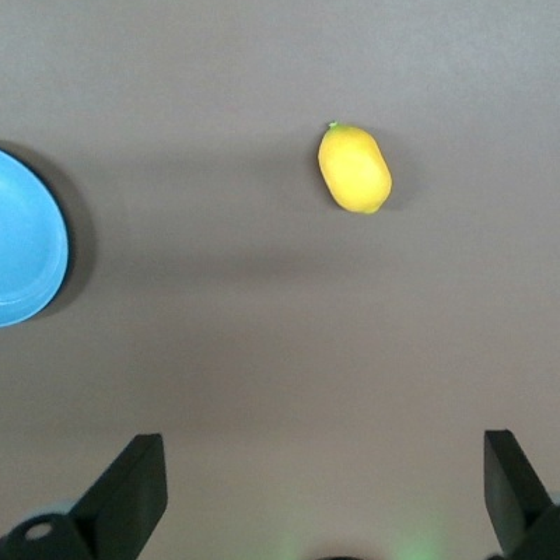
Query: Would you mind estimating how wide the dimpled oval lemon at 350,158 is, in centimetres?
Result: 5.6
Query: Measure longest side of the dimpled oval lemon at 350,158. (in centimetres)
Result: 8.9
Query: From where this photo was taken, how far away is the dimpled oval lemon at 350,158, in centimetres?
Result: 48.5
